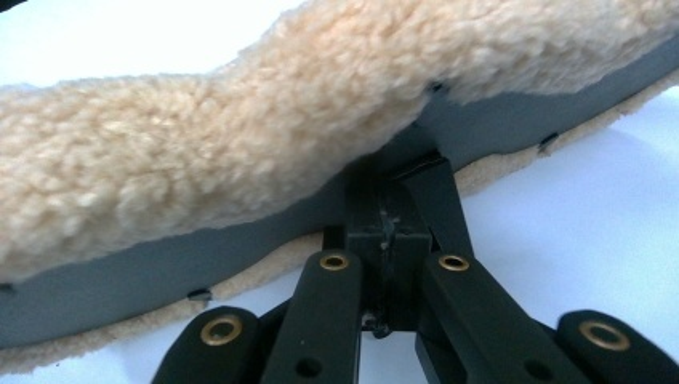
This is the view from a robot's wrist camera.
1. Estimate the true distance between point <359, 138> and point <72, 112>.
5.3 cm
2. Can you measure point <340, 276> to point <431, 180>?
5.6 cm
3. What's the range from the camera to point <378, 56>?
6.4 cm
4. Depth to point <269, 184>, please.
7.4 cm
5. how far is point <417, 66> from point <269, 184> in real life
3.8 cm
6. How far is point <417, 66> from me, looking through this camera?
6.5 cm
7. Which is the closer of the two, point <431, 180> or point <340, 276>?
point <340, 276>
8. How far does the camera sit from point <72, 112>?
6.1 cm
